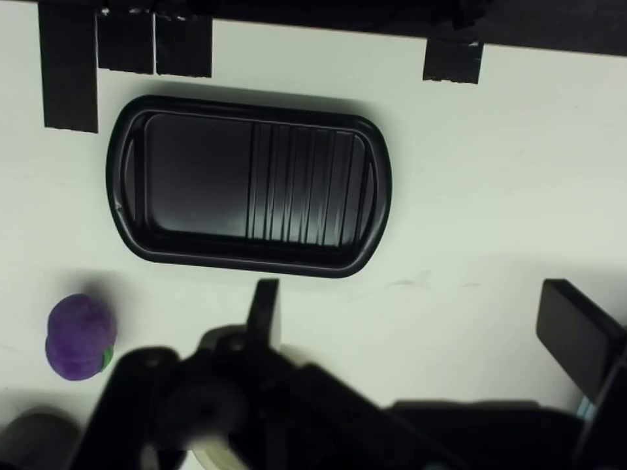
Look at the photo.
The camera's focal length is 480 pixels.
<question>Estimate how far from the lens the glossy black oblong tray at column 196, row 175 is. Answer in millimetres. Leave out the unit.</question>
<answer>456</answer>
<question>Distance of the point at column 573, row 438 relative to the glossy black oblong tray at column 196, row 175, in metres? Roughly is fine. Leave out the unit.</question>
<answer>0.41</answer>
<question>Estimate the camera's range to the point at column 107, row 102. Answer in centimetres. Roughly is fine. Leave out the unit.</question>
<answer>44</answer>
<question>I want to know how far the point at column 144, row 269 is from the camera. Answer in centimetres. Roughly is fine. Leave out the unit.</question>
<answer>49</answer>
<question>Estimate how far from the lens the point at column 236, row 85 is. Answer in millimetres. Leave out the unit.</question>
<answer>433</answer>
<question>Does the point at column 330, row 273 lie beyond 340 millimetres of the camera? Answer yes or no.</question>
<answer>Yes</answer>
